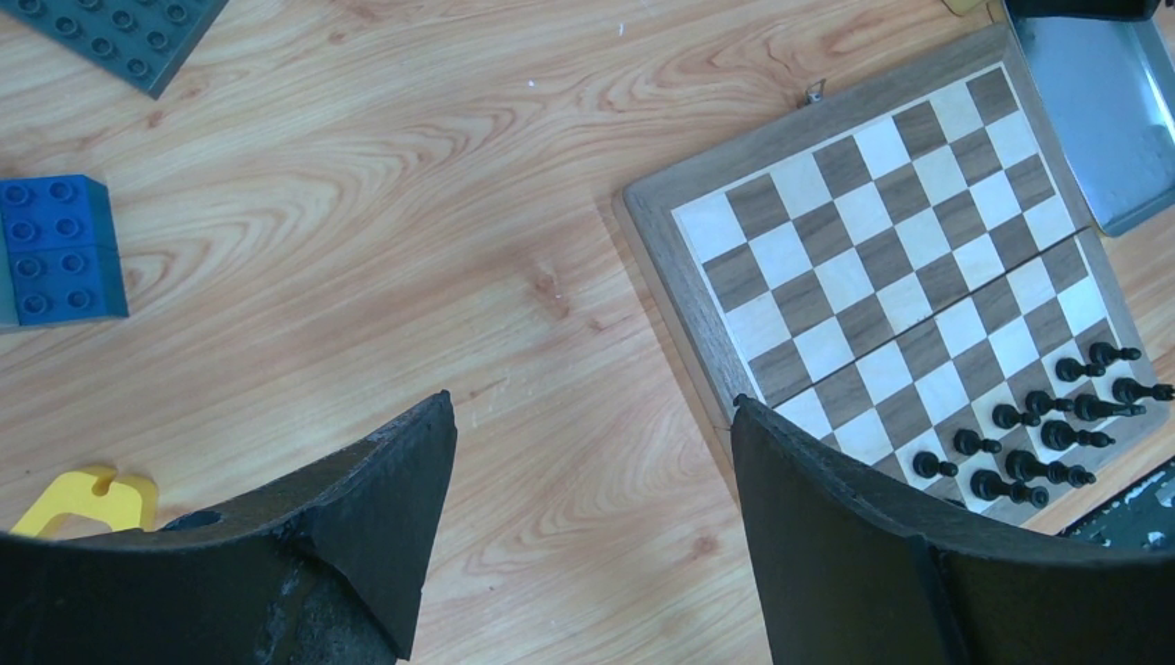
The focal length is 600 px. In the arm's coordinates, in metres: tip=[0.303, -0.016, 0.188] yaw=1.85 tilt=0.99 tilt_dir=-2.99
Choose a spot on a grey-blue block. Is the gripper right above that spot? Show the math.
Grey-blue block: at (136, 35)
Going straight down, the gripper lands at: (528, 396)
Offset right in the picture ≈ -0.191 m
Offset up in the picture ≈ 0.168 m
Picture right, in the arm's axes = (cos(yaw), sin(yaw)) = (cos(1.85), sin(1.85)) = (-0.276, 0.961)
Picture up, in the arm's axes = (-sin(yaw), cos(yaw)) = (-0.961, -0.276)
Move = offset right × picture right + offset up × picture up = -0.191 × (-0.276, 0.961) + 0.168 × (-0.961, -0.276) = (-0.109, -0.230) m
Goal = tip + move = (0.303, -0.016) + (-0.109, -0.230) = (0.194, -0.246) m
Length of the move = √((-0.109)² + (-0.230)²) = 0.255 m
Lined up (within 0.02 m)? 0.255 ≥ 0.02, so no
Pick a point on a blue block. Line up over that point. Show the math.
Blue block: at (67, 280)
Going straight down, the gripper lands at: (528, 396)
Offset right in the picture ≈ -0.207 m
Offset up in the picture ≈ 0.049 m
Picture right, in the arm's axes = (cos(yaw), sin(yaw)) = (cos(1.85), sin(1.85)) = (-0.276, 0.961)
Picture up, in the arm's axes = (-sin(yaw), cos(yaw)) = (-0.961, -0.276)
Move = offset right × picture right + offset up × picture up = -0.207 × (-0.276, 0.961) + 0.049 × (-0.961, -0.276) = (0.010, -0.212) m
Goal = tip + move = (0.303, -0.016) + (0.010, -0.212) = (0.313, -0.228) m
Length of the move = √(0.010² + (-0.212)²) = 0.212 m
Lined up before moving (within 0.02 m)? 0.212 ≥ 0.02, so no
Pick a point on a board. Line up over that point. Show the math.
Board: at (870, 255)
Going straight down, the gripper lands at: (528, 396)
Offset right in the picture ≈ 0.196 m
Offset up in the picture ≈ 0.084 m
Picture right, in the arm's axes = (cos(yaw), sin(yaw)) = (cos(1.85), sin(1.85)) = (-0.276, 0.961)
Picture up, in the arm's axes = (-sin(yaw), cos(yaw)) = (-0.961, -0.276)
Move = offset right × picture right + offset up × picture up = 0.196 × (-0.276, 0.961) + 0.084 × (-0.961, -0.276) = (-0.135, 0.165) m
Goal = tip + move = (0.303, -0.016) + (-0.135, 0.165) = (0.168, 0.149) m
Length of the move = √((-0.135)² + 0.165²) = 0.213 m
Lined up before moving (within 0.02 m)? 0.213 ≥ 0.02, so no
